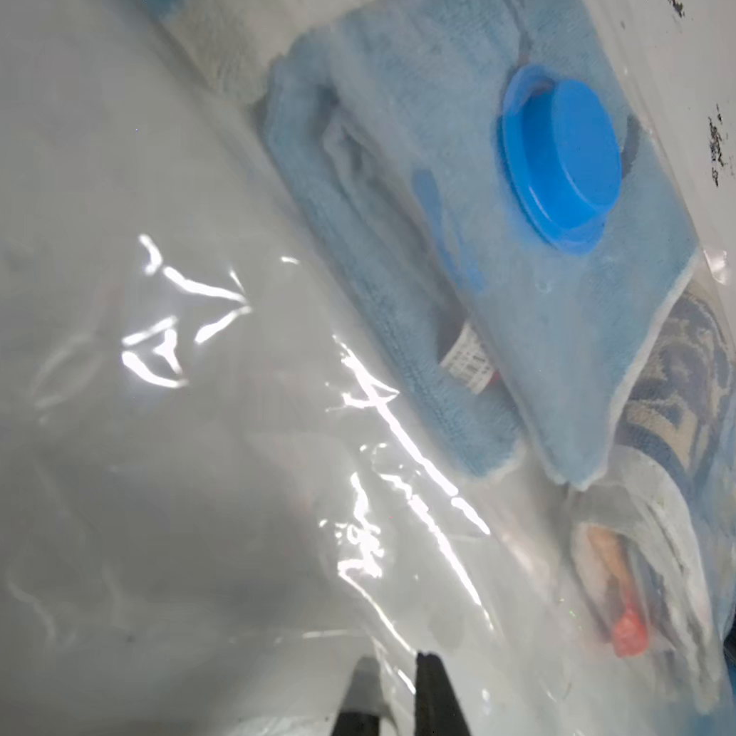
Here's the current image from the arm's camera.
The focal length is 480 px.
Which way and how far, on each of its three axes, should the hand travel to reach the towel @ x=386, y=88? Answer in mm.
2 millimeters left, 99 millimeters up and 73 millimeters forward in the gripper frame.

